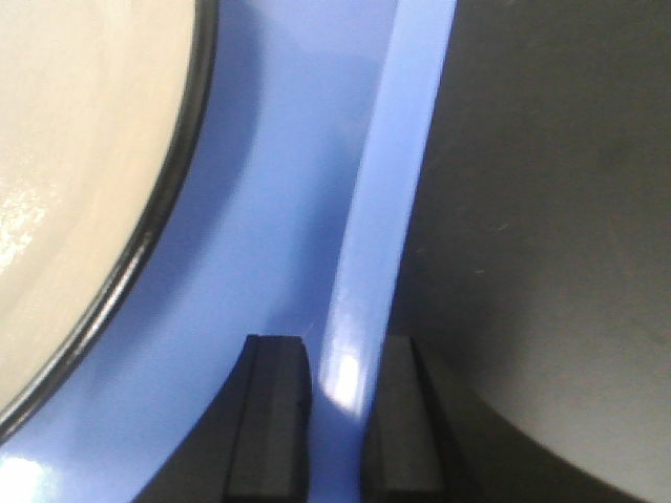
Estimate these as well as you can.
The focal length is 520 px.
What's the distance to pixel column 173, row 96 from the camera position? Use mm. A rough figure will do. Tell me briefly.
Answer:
It's 145 millimeters away.
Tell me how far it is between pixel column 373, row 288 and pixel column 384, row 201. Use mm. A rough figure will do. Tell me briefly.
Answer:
roughly 18 millimeters
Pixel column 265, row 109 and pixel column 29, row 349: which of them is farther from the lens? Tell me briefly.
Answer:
I'd go with pixel column 265, row 109.
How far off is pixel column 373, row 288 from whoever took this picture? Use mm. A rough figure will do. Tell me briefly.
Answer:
102 millimeters or so.
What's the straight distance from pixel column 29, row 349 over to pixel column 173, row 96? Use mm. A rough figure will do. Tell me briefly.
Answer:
Somewhere around 74 millimeters.
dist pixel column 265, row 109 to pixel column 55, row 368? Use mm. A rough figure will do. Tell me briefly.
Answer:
Around 102 millimeters.
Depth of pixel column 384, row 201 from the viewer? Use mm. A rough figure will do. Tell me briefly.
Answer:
Pixel column 384, row 201 sits about 105 millimeters away.
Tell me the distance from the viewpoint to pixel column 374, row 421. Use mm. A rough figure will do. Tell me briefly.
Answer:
It's about 85 millimeters away.
